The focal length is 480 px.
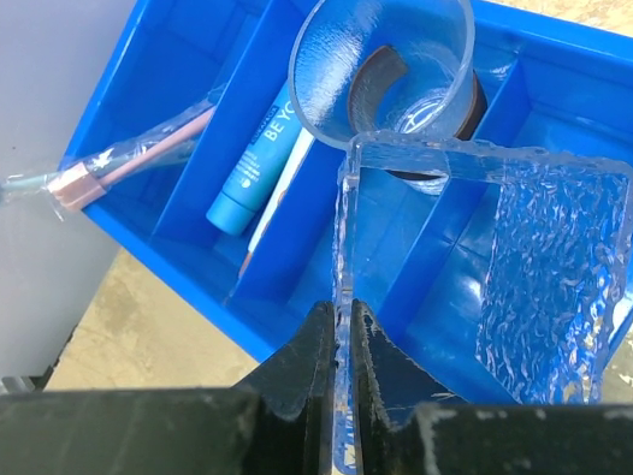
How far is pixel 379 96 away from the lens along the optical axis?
25.6 centimetres

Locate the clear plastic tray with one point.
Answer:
[555, 273]

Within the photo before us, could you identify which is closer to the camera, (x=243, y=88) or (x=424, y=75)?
(x=424, y=75)

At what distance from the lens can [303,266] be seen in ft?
1.044

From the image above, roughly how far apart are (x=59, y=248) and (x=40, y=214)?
0.041 metres

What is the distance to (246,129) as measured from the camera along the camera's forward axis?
33.4cm

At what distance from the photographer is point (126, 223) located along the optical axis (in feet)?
1.020

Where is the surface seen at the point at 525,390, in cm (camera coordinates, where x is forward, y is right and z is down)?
(17.6, 8.1, 5.9)

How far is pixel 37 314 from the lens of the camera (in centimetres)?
46.0

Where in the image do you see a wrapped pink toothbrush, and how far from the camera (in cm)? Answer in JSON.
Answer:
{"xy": [134, 158], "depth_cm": 32.1}

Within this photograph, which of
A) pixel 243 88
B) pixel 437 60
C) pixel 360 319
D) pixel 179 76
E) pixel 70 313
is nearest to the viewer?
pixel 360 319

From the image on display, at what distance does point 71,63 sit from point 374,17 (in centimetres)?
25.5

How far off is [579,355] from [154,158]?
0.281 meters

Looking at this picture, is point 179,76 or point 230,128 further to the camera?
point 179,76

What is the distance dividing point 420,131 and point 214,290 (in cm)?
15.1

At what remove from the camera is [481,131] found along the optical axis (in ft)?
0.741

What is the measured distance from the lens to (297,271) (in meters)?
0.316

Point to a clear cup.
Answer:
(392, 55)

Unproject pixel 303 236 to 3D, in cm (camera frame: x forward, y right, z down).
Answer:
(30.3, -0.8, -0.1)

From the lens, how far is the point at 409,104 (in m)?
0.266
